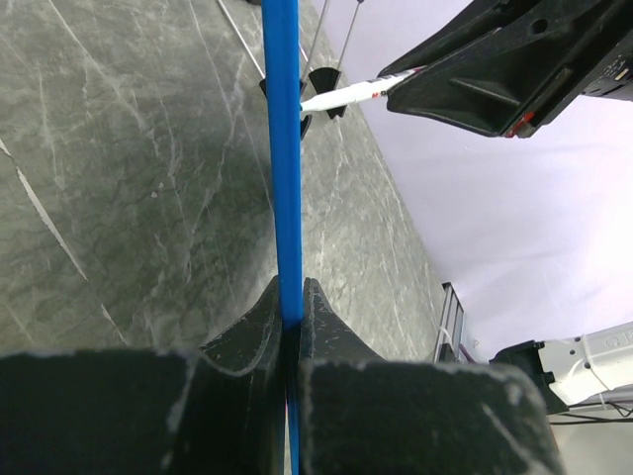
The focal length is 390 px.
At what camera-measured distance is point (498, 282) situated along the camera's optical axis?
76.8 cm

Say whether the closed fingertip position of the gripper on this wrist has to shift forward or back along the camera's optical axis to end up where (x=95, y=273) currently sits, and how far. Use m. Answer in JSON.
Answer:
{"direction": "forward", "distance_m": 0.054}

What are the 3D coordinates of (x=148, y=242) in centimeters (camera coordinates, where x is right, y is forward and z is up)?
(-10.2, 23.7, -0.2)

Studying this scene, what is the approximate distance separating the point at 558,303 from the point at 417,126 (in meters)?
0.436

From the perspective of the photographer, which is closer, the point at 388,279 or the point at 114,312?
the point at 114,312

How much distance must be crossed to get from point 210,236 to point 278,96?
0.746 ft

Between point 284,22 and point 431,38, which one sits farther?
point 431,38

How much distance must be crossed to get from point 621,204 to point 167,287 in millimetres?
731

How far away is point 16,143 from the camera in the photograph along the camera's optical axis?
19.2 centimetres

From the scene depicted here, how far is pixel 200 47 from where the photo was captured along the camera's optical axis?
0.351 metres

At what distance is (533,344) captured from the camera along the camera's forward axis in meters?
0.489

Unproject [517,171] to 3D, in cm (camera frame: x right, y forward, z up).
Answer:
(35.8, 67.9, 12.1)

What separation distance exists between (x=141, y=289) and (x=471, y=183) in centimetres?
63.9

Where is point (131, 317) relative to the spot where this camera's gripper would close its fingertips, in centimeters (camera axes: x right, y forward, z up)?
(-9.5, 6.3, -2.5)

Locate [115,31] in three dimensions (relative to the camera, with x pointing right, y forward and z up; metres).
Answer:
(-0.141, 0.271, 0.148)

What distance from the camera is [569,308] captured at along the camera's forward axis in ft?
2.422

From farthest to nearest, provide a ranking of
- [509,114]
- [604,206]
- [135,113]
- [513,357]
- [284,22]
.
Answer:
[604,206], [513,357], [135,113], [509,114], [284,22]

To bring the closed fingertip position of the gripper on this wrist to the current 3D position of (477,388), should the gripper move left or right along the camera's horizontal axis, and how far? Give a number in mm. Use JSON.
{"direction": "right", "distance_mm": 20}

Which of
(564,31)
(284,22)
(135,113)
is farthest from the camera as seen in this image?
(135,113)

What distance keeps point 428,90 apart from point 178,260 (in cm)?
18.3

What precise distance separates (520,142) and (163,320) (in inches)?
25.63

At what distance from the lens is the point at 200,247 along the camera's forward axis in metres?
0.271

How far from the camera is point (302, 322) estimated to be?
99 millimetres

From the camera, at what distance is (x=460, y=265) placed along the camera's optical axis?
0.782 metres

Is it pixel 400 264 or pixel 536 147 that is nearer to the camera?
pixel 400 264

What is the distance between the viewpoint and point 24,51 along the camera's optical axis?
21.1cm

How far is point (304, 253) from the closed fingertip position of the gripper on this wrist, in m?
0.231
